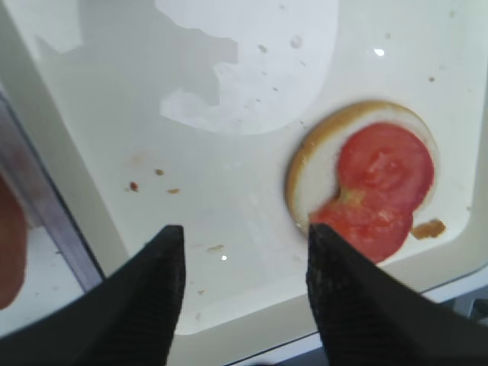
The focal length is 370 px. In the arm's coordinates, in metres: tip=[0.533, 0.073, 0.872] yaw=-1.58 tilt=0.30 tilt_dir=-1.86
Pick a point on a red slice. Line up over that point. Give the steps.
Red slice: pixel (385, 163)
Spot straight below the gripper: (198, 149)
Offset right in the picture ≈ 0.097 m
Offset up in the picture ≈ -0.009 m
Picture right, in the arm's axes = (cos(yaw), sin(yaw)) = (cos(-1.58), sin(-1.58)) = (-0.009, -1.000)
Picture up, in the arm's axes = (-sin(yaw), cos(yaw)) = (1.000, -0.009)
Move = offset right × picture right + offset up × picture up = 0.097 × (-0.009, -1.000) + (-0.009) × (1.000, -0.009) = (-0.010, -0.097) m
New position = tip + move = (0.533, 0.073) + (-0.010, -0.097) = (0.523, -0.024) m
Distance to move = √((-0.010)² + (-0.097)²) = 0.098 m
Already lined up (within 0.02 m)? 0.098 ≥ 0.02, so no
